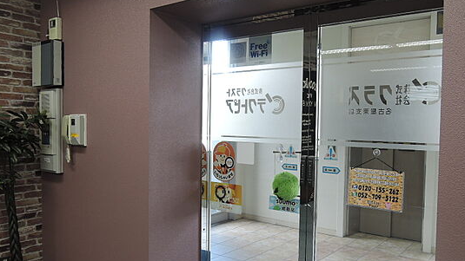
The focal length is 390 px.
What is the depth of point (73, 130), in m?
2.918
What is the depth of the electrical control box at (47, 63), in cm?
313.9
